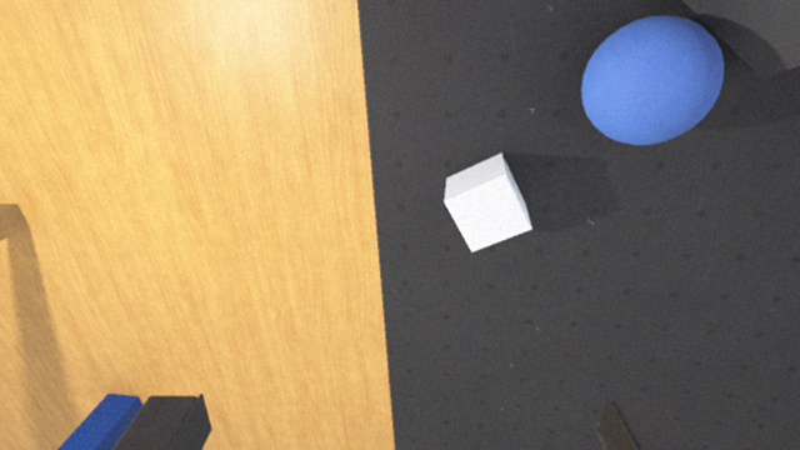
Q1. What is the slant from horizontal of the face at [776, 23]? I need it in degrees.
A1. 48 deg.

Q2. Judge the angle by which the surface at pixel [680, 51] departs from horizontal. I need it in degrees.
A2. 36 deg.

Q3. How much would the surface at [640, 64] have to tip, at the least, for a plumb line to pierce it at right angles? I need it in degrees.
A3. 38 deg.

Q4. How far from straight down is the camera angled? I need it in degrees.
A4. 30 deg.

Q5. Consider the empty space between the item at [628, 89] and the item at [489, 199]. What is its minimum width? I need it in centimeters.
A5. 4.7 centimetres.

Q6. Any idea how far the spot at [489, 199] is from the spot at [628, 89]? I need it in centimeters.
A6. 8.1 centimetres.

